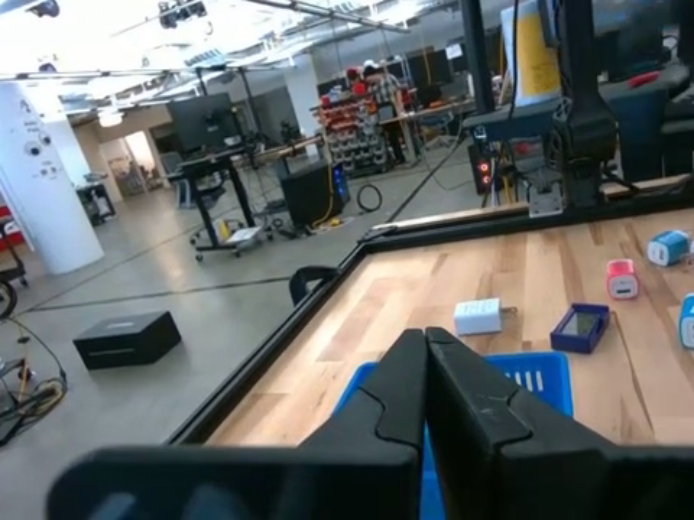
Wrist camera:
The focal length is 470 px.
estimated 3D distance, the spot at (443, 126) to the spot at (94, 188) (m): 3.9
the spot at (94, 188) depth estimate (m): 5.3
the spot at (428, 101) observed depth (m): 4.9
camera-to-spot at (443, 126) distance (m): 5.1
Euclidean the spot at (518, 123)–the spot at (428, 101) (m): 4.1
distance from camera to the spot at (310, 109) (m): 5.0
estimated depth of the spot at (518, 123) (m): 1.0
